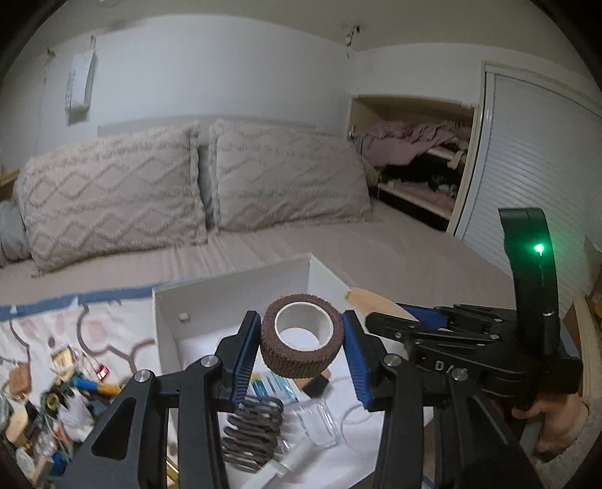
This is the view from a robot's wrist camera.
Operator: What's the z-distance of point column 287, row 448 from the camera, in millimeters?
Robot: ~212 millimeters
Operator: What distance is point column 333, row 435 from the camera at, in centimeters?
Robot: ~23.1 centimeters
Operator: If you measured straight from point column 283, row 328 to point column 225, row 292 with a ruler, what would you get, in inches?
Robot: ~9.9 inches
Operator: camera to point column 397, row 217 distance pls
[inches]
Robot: ~39.8 inches
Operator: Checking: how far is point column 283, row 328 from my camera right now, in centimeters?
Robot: ~11.7 centimeters
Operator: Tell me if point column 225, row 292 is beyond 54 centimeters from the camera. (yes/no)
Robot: no
